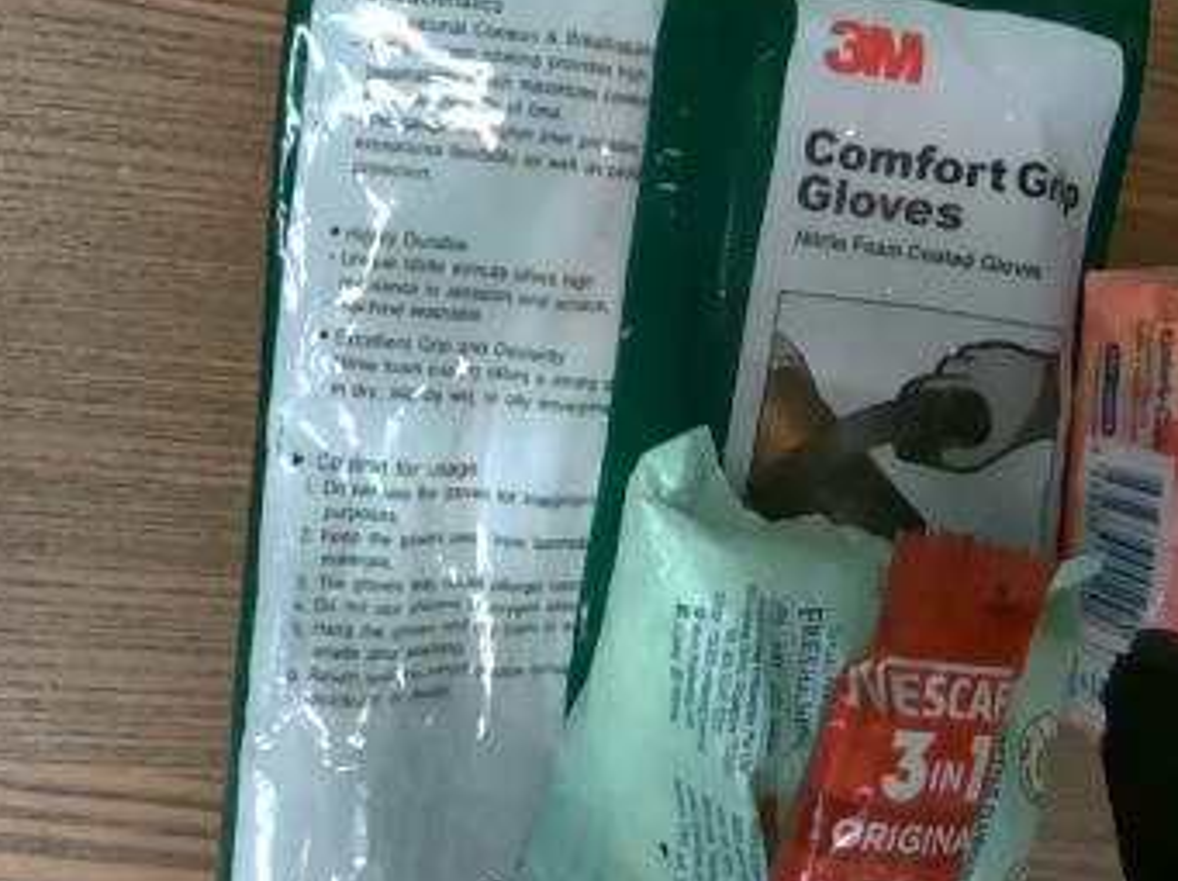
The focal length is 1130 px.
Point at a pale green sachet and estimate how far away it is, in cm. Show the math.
Location: (744, 592)
Edges: (591, 671), (813, 737)
Size in the image = sqrt((813 - 591)^2 + (737 - 671)^2) = 232 px
Real size: about 3.1 cm
Distance = focal length * real size / size in the image = 1130 * 3.1 / 232 = 15.1 cm
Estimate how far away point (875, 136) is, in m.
0.172
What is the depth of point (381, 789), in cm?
17.0
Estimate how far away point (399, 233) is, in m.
0.164
